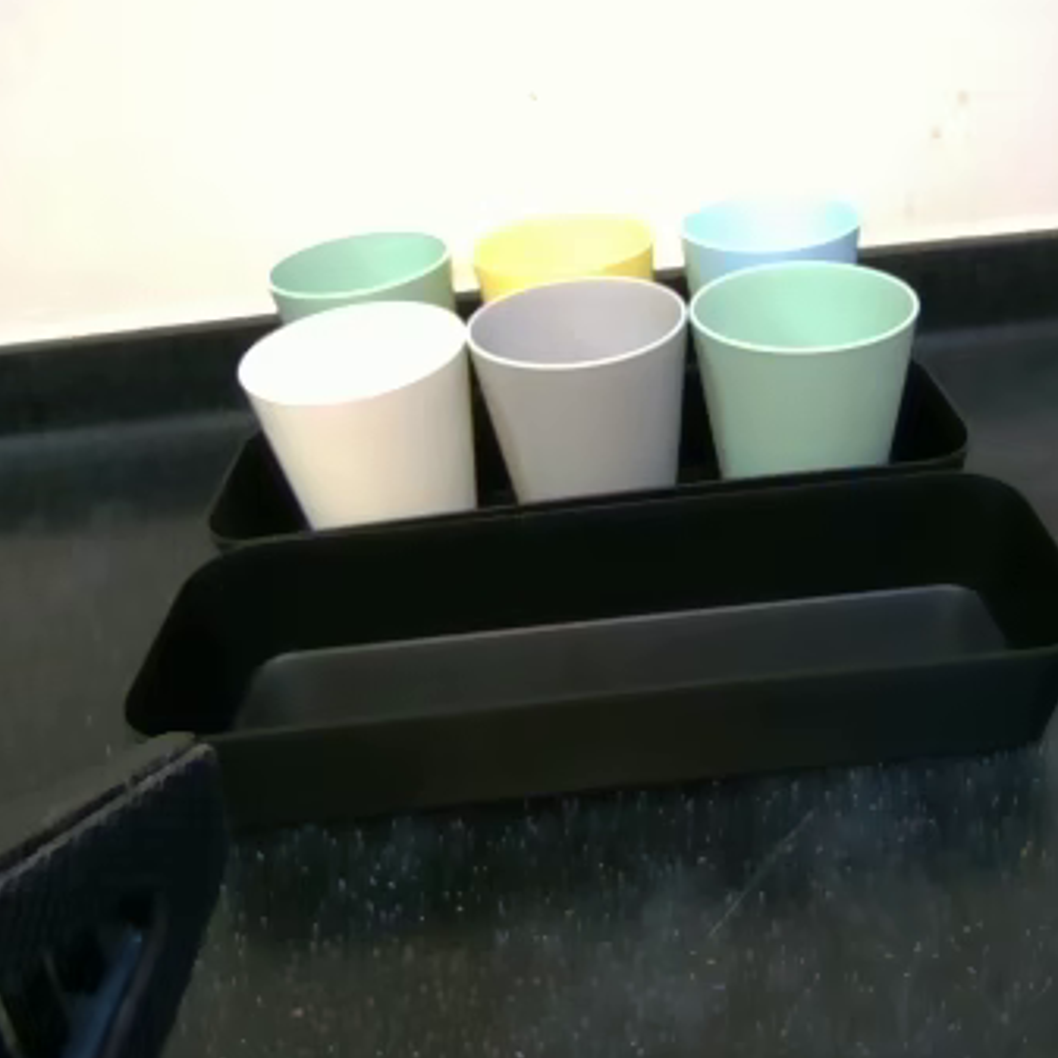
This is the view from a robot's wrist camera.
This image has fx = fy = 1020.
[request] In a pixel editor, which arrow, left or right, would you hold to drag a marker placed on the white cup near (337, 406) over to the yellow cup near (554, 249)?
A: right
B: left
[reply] A
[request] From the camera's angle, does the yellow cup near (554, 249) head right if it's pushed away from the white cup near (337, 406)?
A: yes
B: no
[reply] A
